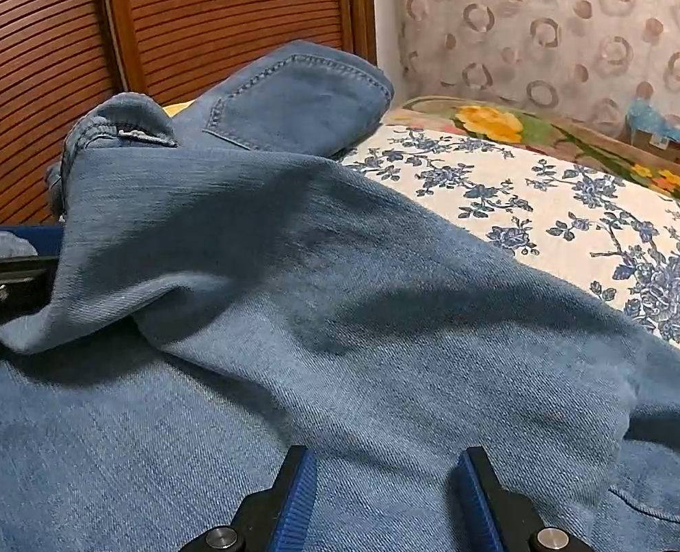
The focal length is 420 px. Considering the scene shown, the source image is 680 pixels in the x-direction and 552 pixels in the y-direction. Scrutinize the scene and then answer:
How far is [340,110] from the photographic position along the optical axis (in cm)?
31.5

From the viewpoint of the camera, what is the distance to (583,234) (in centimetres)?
21.3

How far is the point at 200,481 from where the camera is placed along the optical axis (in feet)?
0.334

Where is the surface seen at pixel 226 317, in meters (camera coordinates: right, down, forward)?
(-0.038, 0.013, 0.141)

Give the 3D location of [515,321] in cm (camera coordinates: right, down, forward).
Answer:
(5.4, 1.3, 12.3)

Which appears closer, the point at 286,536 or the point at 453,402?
the point at 286,536

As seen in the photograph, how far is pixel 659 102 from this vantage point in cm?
128.2

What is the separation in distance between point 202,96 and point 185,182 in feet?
0.804

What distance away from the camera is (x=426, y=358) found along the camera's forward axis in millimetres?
123

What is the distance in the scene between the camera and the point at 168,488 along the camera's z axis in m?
0.099

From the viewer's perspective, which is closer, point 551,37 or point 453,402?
point 453,402

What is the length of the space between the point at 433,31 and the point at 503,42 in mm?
340

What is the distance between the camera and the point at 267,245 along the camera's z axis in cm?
14.5

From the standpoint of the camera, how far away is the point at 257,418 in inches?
4.72

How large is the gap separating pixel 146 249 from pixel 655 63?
1.906 m

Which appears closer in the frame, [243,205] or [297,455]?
[297,455]

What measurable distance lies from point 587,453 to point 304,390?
0.083 metres

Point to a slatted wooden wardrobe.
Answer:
(48,23)
